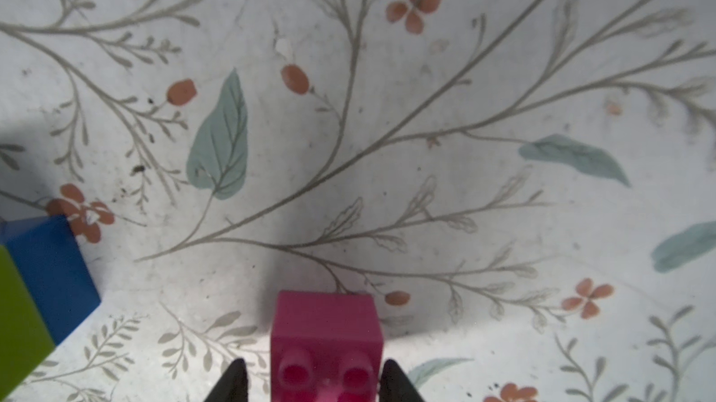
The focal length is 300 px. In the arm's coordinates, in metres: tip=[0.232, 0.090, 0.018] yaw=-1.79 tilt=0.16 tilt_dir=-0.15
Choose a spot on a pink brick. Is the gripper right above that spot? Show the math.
Pink brick: pixel (326, 336)
Spot straight below the gripper: (319, 375)
Error right in the image ≈ 0.002 m
Error up in the image ≈ 0.019 m
Image right, in the arm's axes = (cos(yaw), sin(yaw)) = (cos(-1.79), sin(-1.79)) = (-0.217, -0.976)
Image up, in the arm's axes = (-sin(yaw), cos(yaw)) = (0.976, -0.217)
Move = error right · image right + error up · image up = 0.002 · (-0.217, -0.976) + 0.019 · (0.976, -0.217) = (0.018, -0.006) m
Goal = tip + move = (0.232, 0.090) + (0.018, -0.006) = (0.250, 0.084) m
Length of the move = √(0.018² + (-0.006)²) = 0.019 m
Lined up (within 0.02 m)? 0.019 < 0.02, so yes
